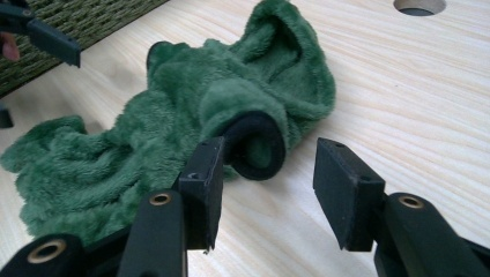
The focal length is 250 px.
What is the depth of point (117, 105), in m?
0.26
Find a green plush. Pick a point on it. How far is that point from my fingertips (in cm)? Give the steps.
Where the fingertips would meet: pixel (264, 153), depth: about 11.2 cm
Green plush: pixel (89, 173), depth: about 17.7 cm
Ahead = object depth - fingertip depth = 17.7 - 11.2 = 6.5 cm
Right of the fingertips: about -11.9 cm
Down from the fingertips: about 1.9 cm
Total distance = sqrt(ahead^2 + right^2 + down^2) = sqrt(6.5^2 + (-11.9)^2 + 1.9^2) = 13.7 cm
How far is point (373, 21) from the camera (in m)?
0.27
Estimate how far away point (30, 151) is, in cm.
19.0
